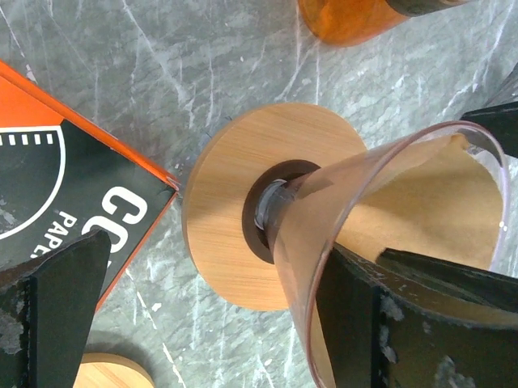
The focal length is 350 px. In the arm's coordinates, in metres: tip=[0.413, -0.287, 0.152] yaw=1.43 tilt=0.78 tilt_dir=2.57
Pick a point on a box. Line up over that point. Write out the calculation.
Box: at (6, 175)
Where the gripper would land: (187, 221)
Offset right in the image ≈ -0.085 m
Offset up in the image ≈ 0.020 m
Image right, in the arm's axes = (cos(yaw), sin(yaw)) = (cos(1.43), sin(1.43)) = (0.140, 0.990)
Image up, in the arm's axes = (-sin(yaw), cos(yaw)) = (-0.990, 0.140)
Move = offset right · image right + offset up · image up = -0.085 · (0.140, 0.990) + 0.020 · (-0.990, 0.140) = (-0.032, -0.081) m
Goal = tip + move = (0.413, -0.287) + (-0.032, -0.081) = (0.381, -0.368) m
Length of the move = √((-0.032)² + (-0.081)²) = 0.087 m
Lined up already (within 0.02 m)? 0.087 ≥ 0.02, so no
